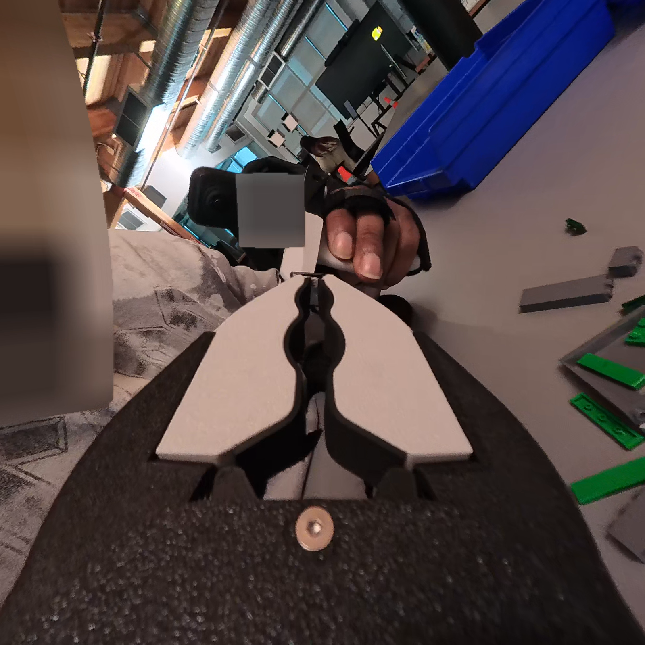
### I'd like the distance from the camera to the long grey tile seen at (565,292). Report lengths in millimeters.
213

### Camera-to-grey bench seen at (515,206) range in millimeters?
329

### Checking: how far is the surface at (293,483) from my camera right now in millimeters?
300

